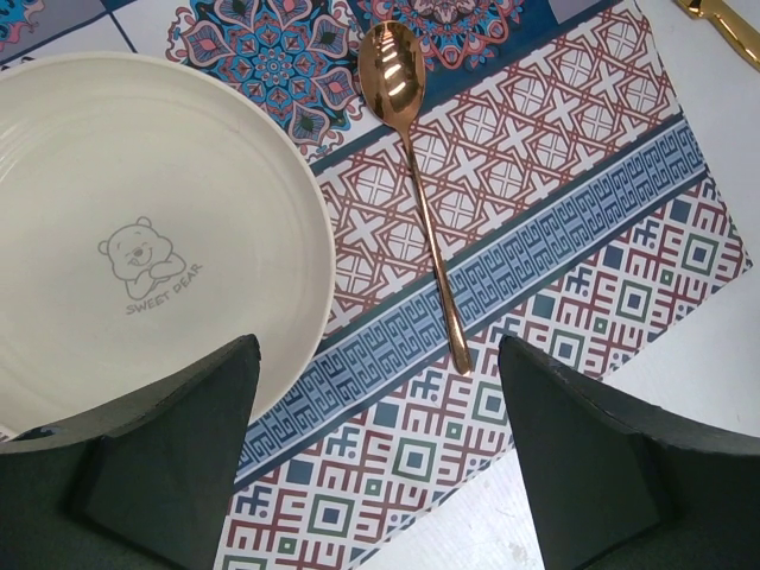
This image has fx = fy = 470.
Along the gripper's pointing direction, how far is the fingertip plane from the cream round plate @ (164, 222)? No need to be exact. Estimated 11 centimeters.
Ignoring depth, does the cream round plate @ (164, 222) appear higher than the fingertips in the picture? Yes.
